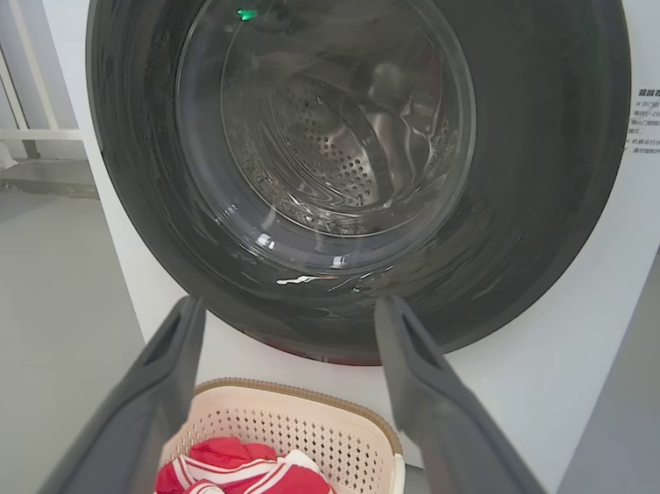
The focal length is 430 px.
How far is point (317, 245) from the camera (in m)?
0.48
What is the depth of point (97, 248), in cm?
122.3
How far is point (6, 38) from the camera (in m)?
1.53
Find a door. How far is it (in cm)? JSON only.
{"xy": [549, 99], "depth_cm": 27.3}
